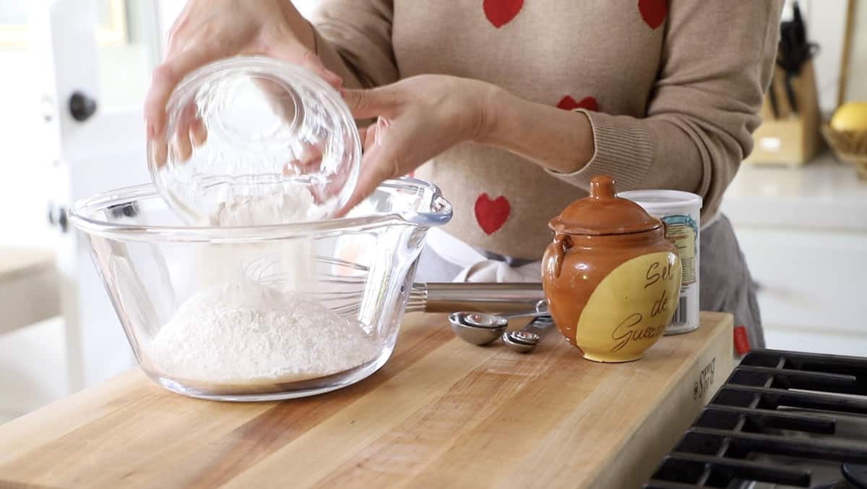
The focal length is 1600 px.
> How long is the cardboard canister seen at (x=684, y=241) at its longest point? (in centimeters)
Estimated 10.9 cm.
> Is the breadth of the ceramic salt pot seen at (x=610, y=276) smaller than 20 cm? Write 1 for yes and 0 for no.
1
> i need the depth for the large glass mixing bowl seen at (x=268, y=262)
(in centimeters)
I'd say 109.0 cm.
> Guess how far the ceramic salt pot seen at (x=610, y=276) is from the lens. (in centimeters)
I'd say 113.4 cm.
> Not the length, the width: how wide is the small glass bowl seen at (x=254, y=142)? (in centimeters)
It measures about 15.2 cm.
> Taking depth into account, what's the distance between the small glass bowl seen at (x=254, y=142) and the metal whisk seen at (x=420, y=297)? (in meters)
I'd say 0.208 m.
